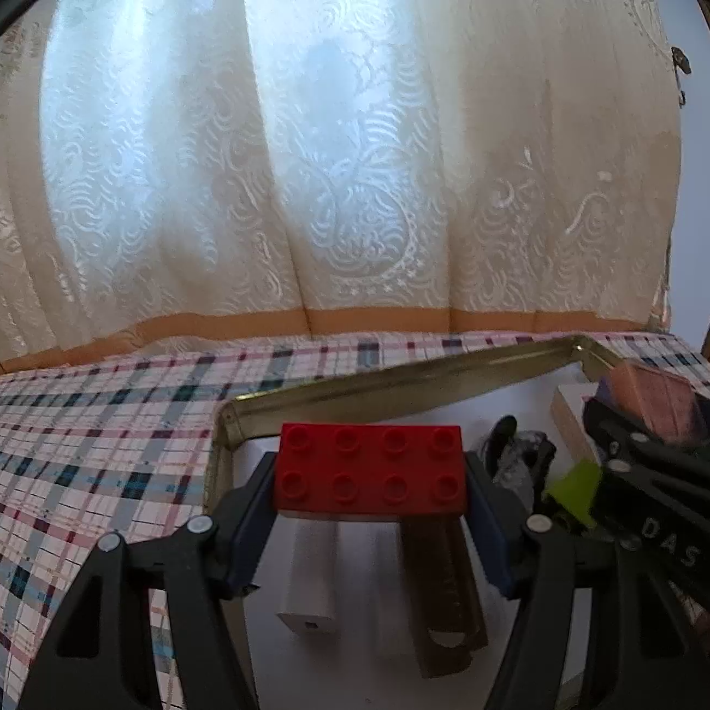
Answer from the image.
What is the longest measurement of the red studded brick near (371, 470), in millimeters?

Roughly 60 mm.

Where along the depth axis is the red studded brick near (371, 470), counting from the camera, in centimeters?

Estimated at 10.1 cm.

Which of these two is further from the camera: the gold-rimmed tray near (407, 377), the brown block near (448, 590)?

the gold-rimmed tray

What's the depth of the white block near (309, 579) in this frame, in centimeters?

Maybe 10.4 cm.

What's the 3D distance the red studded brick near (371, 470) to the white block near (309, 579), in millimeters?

About 50 mm.

